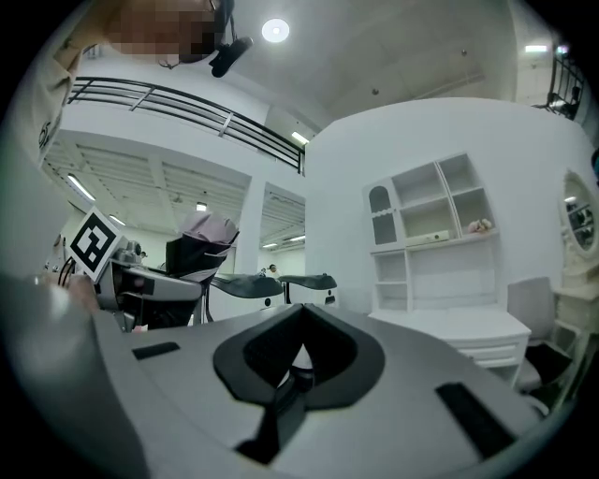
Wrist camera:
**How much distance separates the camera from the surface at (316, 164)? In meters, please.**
2.325 m.

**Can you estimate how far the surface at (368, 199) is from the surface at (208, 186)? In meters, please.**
2.707 m.

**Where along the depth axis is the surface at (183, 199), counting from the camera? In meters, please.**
2.310 m.

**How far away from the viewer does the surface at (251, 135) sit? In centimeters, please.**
214.6 cm.

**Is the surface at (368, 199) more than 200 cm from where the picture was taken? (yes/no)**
No.

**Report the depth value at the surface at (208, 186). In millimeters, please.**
2325 mm.

